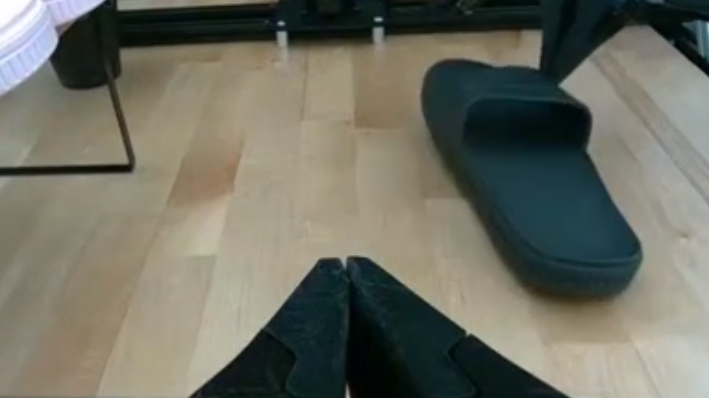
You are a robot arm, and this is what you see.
Find the distance between the spot at pixel (556, 62) and the camera. Give it in centimetres. Number only.
Answer:
46.3
Find the distance between the spot at pixel (685, 10) and the camera. Give it in centimetres. Number only.
Answer:
39.8
Find the distance between the spot at pixel (248, 293) and the camera. Give it in centimetres. Number only.
Answer:
36.6
